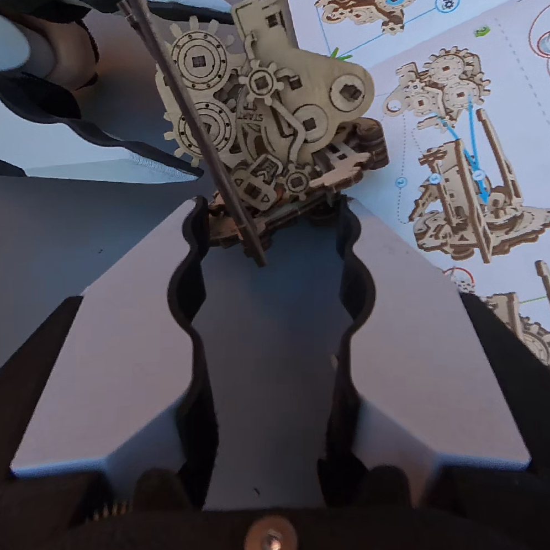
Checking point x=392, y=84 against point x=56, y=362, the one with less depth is point x=56, y=362.
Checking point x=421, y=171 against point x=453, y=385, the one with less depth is point x=453, y=385.
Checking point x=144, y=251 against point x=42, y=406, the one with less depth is point x=42, y=406.
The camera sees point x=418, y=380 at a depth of 3.0 in.
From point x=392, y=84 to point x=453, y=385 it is 5.1 in.
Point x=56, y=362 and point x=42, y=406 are 0.3 in apart.
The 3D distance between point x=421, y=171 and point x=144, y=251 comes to 3.9 in.
